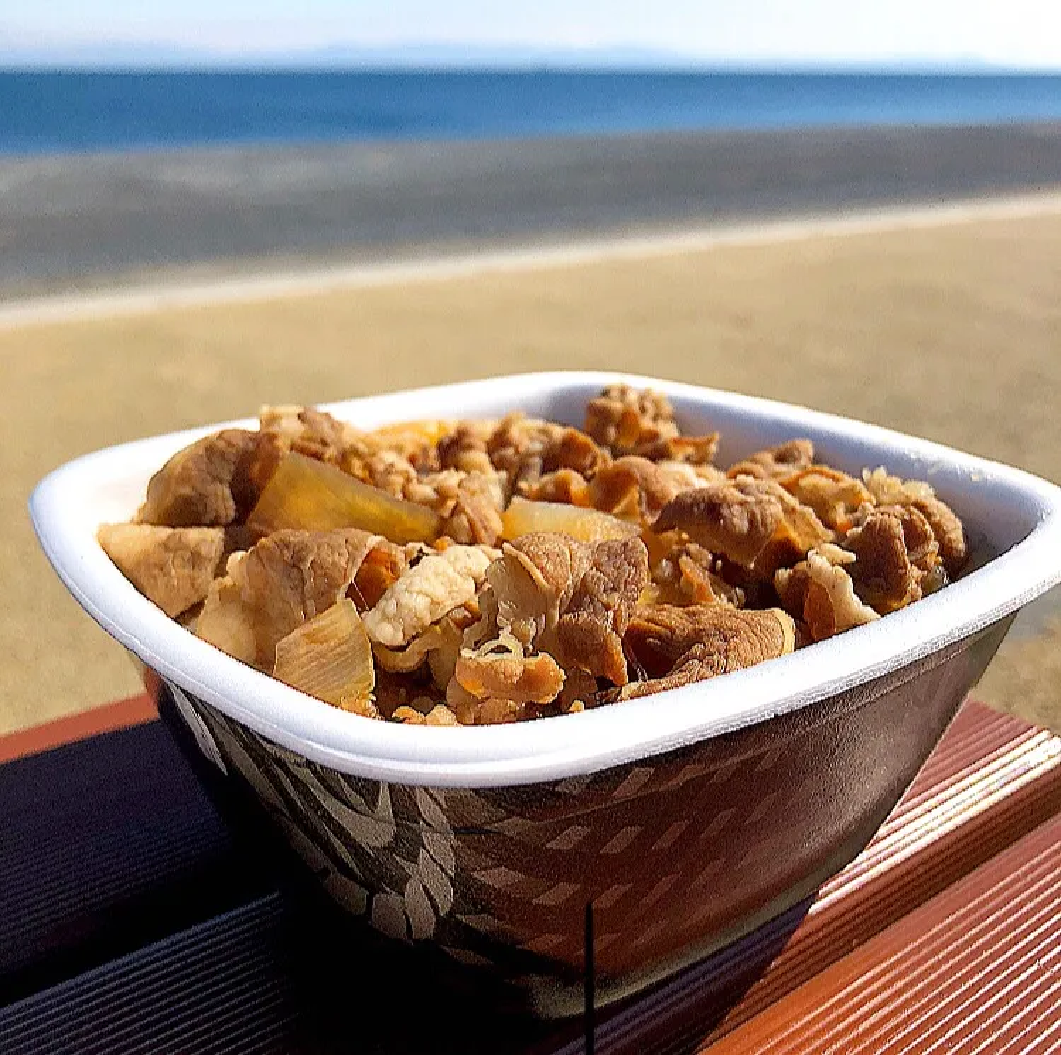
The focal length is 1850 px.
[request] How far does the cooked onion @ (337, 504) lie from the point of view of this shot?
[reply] approximately 0.337 m
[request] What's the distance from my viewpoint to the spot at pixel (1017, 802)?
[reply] approximately 0.369 m
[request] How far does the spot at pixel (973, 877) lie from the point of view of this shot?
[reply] approximately 0.348 m
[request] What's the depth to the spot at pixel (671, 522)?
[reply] approximately 0.341 m
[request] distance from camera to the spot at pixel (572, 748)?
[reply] approximately 0.259 m
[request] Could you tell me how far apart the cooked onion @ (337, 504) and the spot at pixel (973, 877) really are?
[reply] approximately 0.138 m
